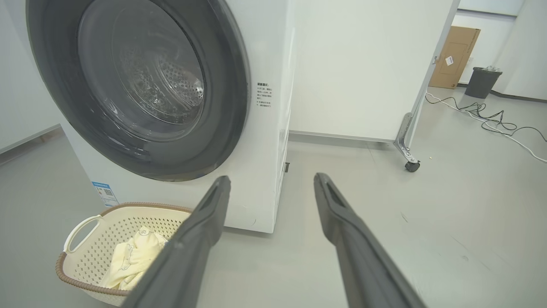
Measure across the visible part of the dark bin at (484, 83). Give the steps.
Actual size ~ 23.2 cm
Edges: (470, 78), (492, 86)
Size in pixels = sqrt((492 - 470)**2 + (86 - 78)**2) = 23 px
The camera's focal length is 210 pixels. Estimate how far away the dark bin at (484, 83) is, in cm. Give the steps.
Depth = focal length * actual size / size in pixels = 210 * 23.2 / 23 = 211.8 cm
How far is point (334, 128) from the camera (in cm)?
111.7
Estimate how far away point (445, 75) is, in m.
2.509
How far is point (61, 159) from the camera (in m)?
0.988
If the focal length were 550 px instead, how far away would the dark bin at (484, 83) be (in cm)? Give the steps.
Depth = focal length * actual size / size in pixels = 550 * 23.2 / 23 = 554.8 cm
